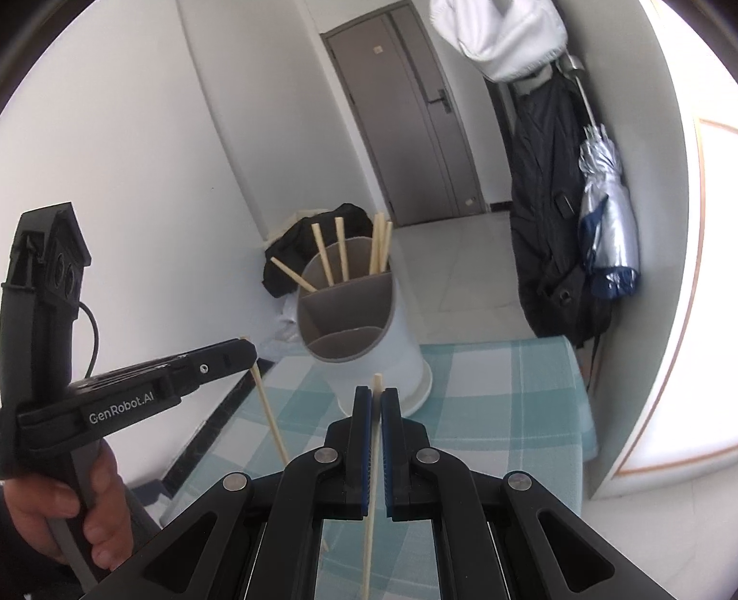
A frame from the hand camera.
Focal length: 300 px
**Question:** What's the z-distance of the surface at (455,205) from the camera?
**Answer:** around 235.6 centimeters

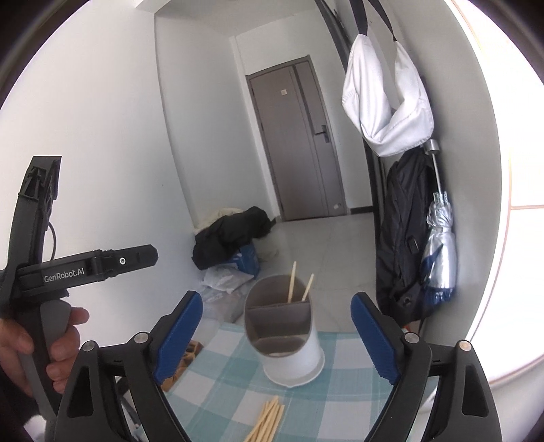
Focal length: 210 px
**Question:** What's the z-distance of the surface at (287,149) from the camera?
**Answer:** around 237.6 centimeters

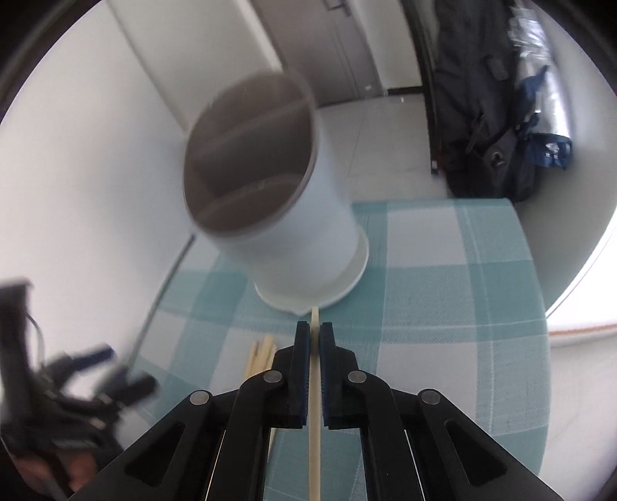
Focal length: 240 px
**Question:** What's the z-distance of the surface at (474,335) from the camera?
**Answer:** around 13.5 centimeters

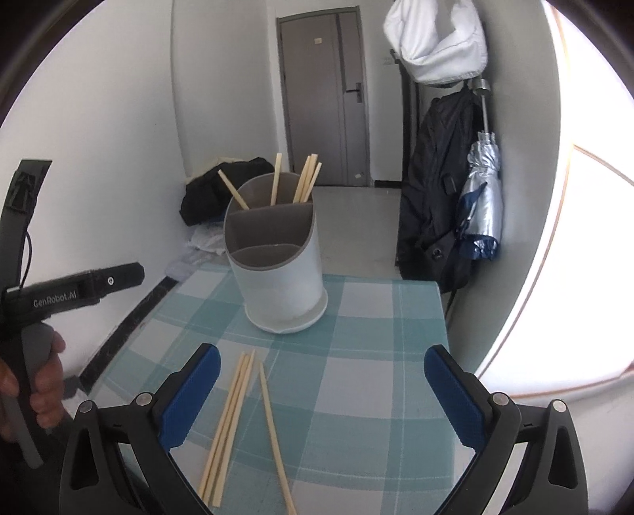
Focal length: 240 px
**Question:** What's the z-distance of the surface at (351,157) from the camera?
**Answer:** around 225.1 centimeters

